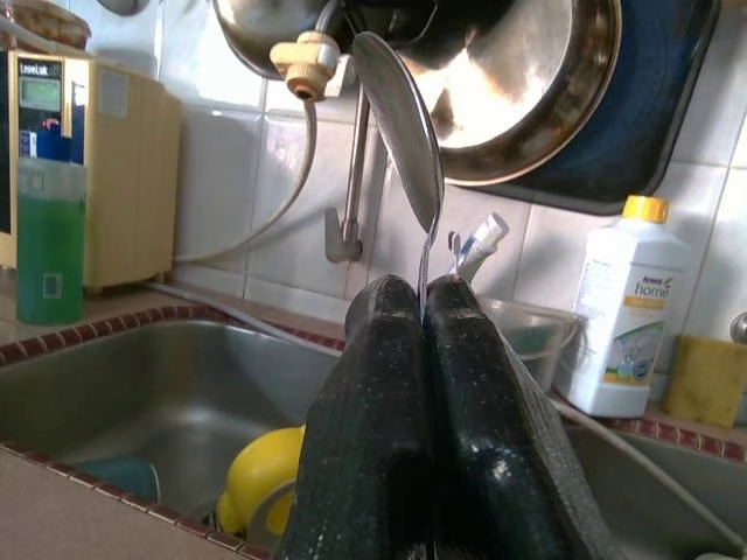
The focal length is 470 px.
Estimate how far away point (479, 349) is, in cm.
6.8
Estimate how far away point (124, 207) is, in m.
0.603
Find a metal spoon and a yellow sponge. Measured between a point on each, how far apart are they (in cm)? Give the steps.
Metal spoon: at (400, 119), depth ≈ 12.2 cm
Yellow sponge: at (709, 368), depth ≈ 50.1 cm
Difference in the image plane ≈ 38.2 cm
Depth difference = 50.1 − 12.2 = 37.9 cm
Total distance = √(difference in the image plane² + depth difference²) = √(38.2² + 37.9²) = 53.8 cm
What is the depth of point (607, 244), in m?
0.481
